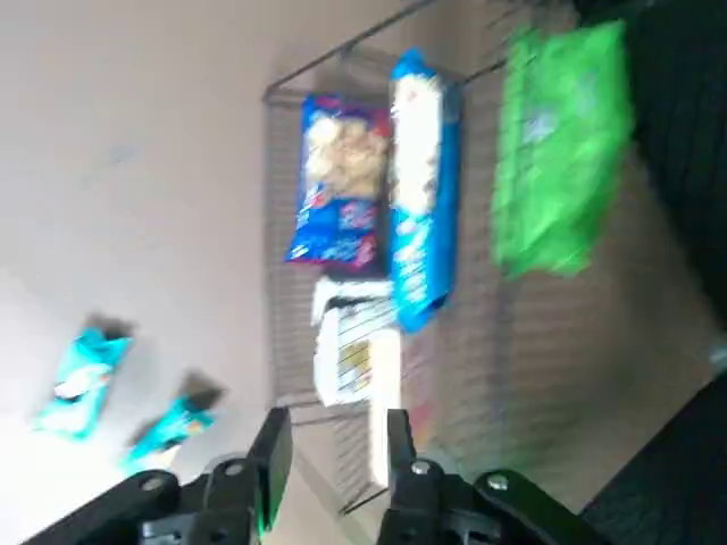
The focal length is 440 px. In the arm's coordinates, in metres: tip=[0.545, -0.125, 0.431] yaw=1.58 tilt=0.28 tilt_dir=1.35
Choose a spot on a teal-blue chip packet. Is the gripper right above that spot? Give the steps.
Teal-blue chip packet: at (92, 360)
Going straight down, the gripper lands at: (269, 261)
Gap right in the image ~ -0.202 m
Gap up in the image ~ -0.097 m
Image right, in the arm's axes = (cos(yaw), sin(yaw)) = (cos(1.58), sin(1.58)) = (-0.009, 1.000)
Image up, in the arm's axes = (-sin(yaw), cos(yaw)) = (-1.000, -0.009)
Move = gap right * image right + gap up * image up = -0.202 * (-0.009, 1.000) + (-0.097) * (-1.000, -0.009) = (0.099, -0.201) m
New position = tip + move = (0.545, -0.125) + (0.099, -0.201) = (0.644, -0.326) m
Distance to move = sqrt(0.099**2 + (-0.201)**2) = 0.224 m
Lined up (within 0.02 m)? 0.224 >= 0.02, so no
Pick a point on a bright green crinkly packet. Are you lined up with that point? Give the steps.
Bright green crinkly packet: at (566, 118)
Going straight down, the gripper lands at: (269, 261)
Gap right in the image ~ 0.120 m
Gap up in the image ~ 0.116 m
Image right, in the arm's axes = (cos(yaw), sin(yaw)) = (cos(1.58), sin(1.58)) = (-0.009, 1.000)
Image up, in the arm's axes = (-sin(yaw), cos(yaw)) = (-1.000, -0.009)
Move = gap right * image right + gap up * image up = 0.120 * (-0.009, 1.000) + 0.116 * (-1.000, -0.009) = (-0.117, 0.119) m
New position = tip + move = (0.545, -0.125) + (-0.117, 0.119) = (0.428, -0.006) m
Distance to move = sqrt((-0.117)**2 + 0.119**2) = 0.167 m
Lined up (within 0.02 m)? 0.167 >= 0.02, so no
